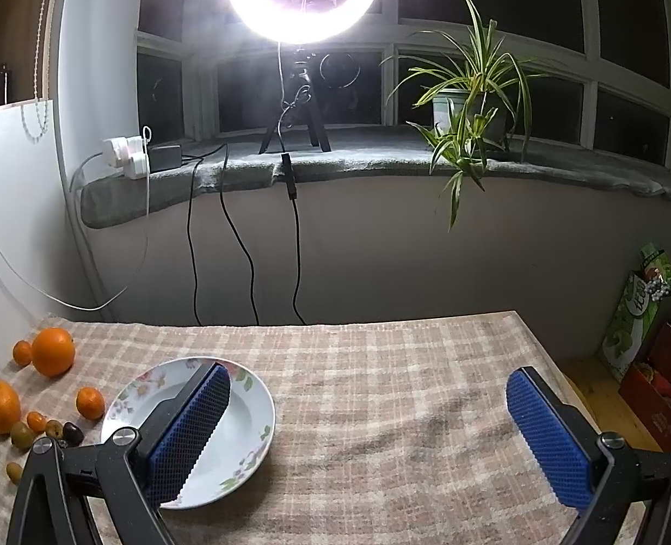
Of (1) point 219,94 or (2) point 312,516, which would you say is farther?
(1) point 219,94

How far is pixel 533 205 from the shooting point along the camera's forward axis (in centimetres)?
47.9

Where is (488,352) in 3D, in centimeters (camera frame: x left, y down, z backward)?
(-18.3, 9.7, -36.5)

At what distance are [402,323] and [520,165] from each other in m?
0.319

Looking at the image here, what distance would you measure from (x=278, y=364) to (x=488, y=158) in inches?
17.05

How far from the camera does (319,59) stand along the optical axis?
3.427 feet

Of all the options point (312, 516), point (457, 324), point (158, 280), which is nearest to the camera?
point (312, 516)

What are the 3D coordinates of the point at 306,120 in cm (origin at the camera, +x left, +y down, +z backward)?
(5.1, -25.0, -51.1)

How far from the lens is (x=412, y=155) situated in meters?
0.504

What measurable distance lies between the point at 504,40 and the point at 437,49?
28.8 centimetres

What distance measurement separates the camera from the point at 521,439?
249 millimetres

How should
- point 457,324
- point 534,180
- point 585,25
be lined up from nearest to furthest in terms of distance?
1. point 457,324
2. point 534,180
3. point 585,25

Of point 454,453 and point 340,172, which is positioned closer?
point 454,453

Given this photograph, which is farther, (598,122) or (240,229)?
(598,122)

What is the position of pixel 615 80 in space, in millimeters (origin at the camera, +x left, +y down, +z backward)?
(-1201, -861, -891)

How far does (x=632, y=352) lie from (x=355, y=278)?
637mm

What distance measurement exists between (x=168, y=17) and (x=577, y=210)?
131.2 centimetres

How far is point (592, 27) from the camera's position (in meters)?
0.805

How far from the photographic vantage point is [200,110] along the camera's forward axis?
3.602 ft

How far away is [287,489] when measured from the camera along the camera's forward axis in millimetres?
234

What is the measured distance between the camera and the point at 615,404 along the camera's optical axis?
0.502 meters

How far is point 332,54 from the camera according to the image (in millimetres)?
1034

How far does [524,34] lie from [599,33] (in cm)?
41.3
